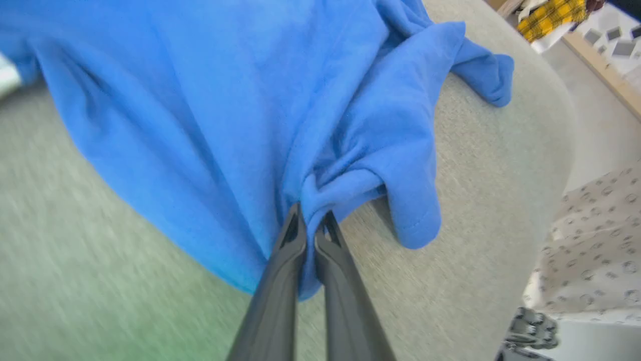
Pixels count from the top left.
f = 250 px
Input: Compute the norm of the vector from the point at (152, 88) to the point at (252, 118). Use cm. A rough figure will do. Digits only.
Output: 5
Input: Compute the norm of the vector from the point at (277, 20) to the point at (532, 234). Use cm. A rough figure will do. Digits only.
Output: 25
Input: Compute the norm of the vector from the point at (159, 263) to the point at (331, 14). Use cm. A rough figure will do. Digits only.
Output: 17
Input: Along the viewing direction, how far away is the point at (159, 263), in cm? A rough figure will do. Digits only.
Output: 10
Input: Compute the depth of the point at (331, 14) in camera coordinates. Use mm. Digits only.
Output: 164
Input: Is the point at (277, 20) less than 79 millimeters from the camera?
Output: no
